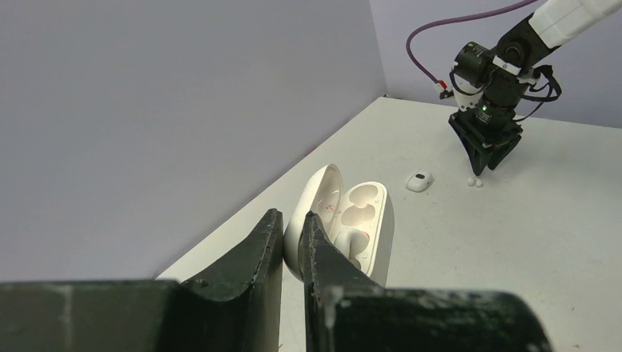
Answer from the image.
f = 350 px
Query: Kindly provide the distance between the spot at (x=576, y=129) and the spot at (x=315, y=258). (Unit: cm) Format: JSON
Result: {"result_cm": 81.6}
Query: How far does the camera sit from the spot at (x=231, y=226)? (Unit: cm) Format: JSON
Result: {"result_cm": 80.8}
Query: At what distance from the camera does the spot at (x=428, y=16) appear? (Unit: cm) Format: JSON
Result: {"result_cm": 85.9}
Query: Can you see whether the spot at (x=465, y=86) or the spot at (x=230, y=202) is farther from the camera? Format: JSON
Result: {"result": "spot at (x=230, y=202)"}
